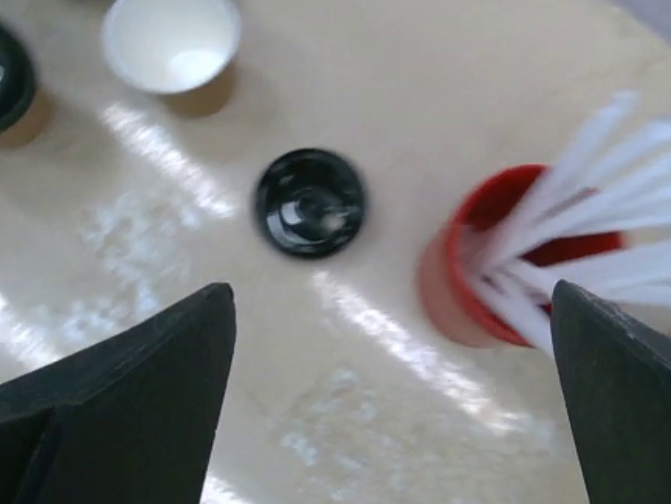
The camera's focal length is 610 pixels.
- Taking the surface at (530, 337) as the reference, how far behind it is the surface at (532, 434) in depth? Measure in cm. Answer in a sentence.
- I'd say 14.3 centimetres.
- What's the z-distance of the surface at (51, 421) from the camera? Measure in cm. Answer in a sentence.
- I'd say 7.4 centimetres.
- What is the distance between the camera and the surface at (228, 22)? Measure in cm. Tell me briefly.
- 42.8 centimetres.
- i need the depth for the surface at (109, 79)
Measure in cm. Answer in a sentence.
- The surface at (109, 79) sits about 51.8 centimetres away.
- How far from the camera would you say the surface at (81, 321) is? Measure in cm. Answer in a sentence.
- I'd estimate 48.7 centimetres.
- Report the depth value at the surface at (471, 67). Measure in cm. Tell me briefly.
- Depth: 51.9 centimetres.
